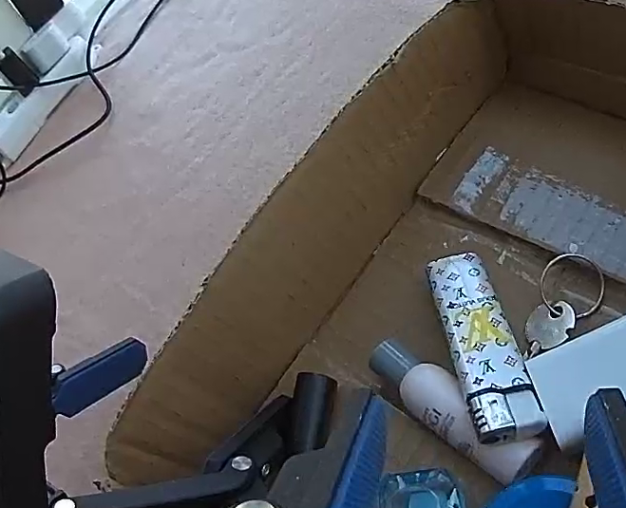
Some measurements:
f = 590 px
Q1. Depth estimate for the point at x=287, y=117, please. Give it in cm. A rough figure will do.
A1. 34

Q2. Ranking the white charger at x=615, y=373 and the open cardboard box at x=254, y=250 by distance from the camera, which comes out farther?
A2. open cardboard box

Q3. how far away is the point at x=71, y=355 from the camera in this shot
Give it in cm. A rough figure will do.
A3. 33

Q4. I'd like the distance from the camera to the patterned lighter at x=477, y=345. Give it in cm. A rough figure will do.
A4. 20

